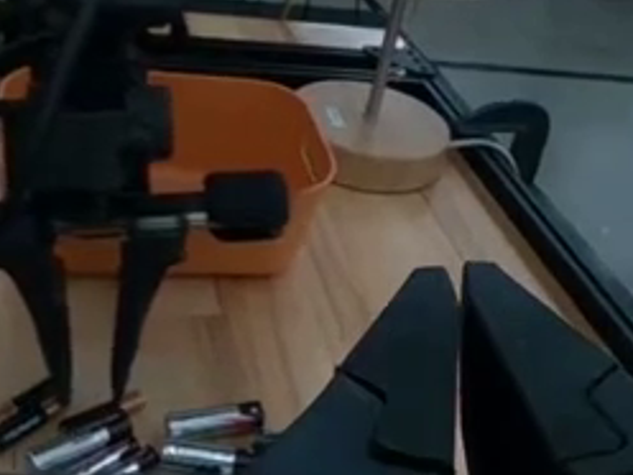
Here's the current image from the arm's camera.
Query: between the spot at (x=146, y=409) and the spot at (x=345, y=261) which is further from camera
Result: spot at (x=345, y=261)
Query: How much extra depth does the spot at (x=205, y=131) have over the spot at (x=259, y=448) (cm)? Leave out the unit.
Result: 20.1
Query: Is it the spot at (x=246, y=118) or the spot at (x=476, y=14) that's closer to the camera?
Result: spot at (x=246, y=118)
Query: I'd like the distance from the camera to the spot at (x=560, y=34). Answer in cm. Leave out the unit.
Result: 372.4
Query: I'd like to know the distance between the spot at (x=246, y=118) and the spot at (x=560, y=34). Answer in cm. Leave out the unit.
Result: 343.0
